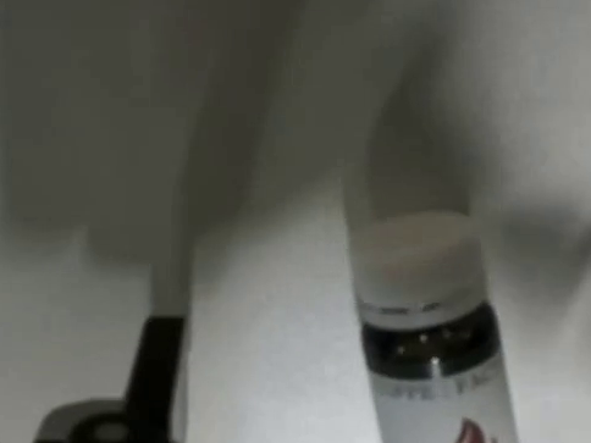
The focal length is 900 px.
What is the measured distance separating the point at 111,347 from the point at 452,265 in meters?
0.068

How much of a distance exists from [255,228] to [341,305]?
0.022m

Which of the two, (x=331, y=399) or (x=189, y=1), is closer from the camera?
(x=189, y=1)

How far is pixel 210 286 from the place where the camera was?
0.168m

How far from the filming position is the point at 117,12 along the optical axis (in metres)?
0.154

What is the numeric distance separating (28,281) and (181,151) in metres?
0.039

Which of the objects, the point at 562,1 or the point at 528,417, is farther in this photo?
the point at 528,417

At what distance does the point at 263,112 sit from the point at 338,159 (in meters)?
0.016

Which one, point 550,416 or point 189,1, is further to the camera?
point 550,416

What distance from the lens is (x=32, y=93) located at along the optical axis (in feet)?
0.516

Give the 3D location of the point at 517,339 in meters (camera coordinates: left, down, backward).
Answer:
(-0.042, 0.023, -0.172)

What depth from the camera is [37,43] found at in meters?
0.155

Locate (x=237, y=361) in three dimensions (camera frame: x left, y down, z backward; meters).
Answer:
(0.011, 0.027, -0.173)

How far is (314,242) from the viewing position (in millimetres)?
166

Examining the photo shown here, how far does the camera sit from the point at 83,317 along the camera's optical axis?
16.9cm

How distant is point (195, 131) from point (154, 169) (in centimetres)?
1.0

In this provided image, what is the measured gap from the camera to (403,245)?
0.492 feet

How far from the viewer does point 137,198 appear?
16.3 centimetres

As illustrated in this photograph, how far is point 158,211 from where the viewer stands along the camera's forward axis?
0.537 ft

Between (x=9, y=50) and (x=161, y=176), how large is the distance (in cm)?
3.4

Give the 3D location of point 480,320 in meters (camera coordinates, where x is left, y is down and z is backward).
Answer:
(-0.031, 0.017, -0.152)
